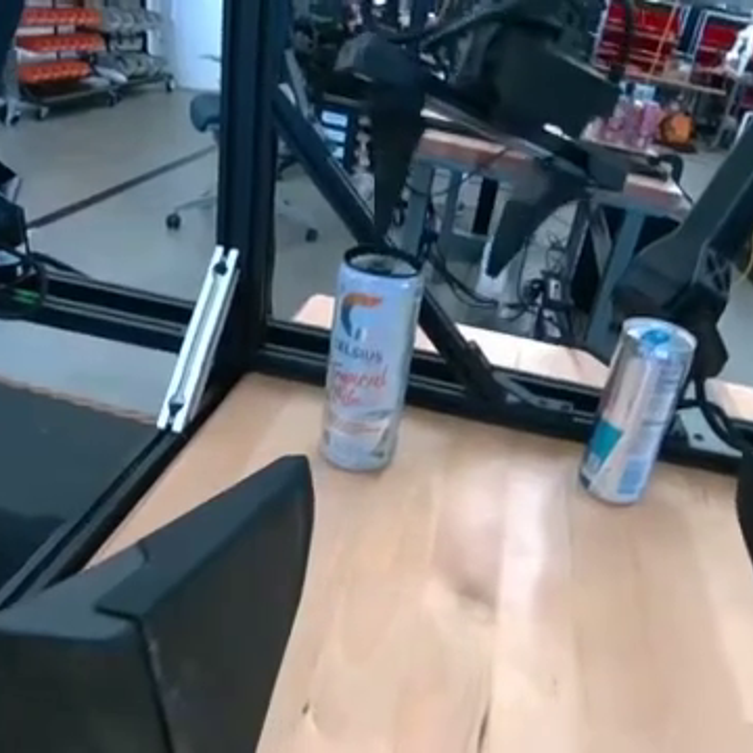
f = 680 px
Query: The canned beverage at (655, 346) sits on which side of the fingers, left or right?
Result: right
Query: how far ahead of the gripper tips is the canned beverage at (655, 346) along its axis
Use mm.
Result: 349
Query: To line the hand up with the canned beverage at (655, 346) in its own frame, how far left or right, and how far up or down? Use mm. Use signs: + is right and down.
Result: (127, 92)
